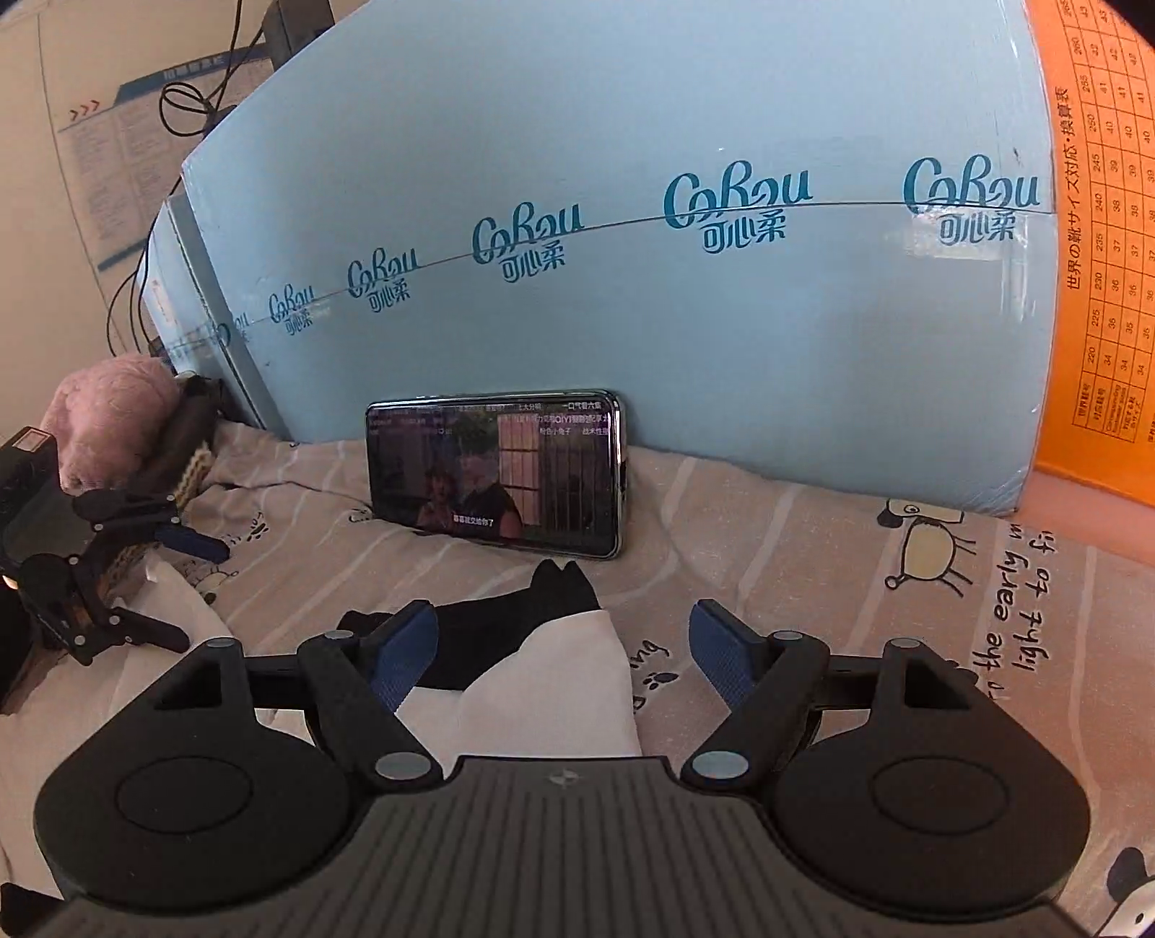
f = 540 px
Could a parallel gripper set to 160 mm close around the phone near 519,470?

yes

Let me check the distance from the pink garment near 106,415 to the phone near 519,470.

around 398 mm

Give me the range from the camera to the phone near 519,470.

around 254 mm

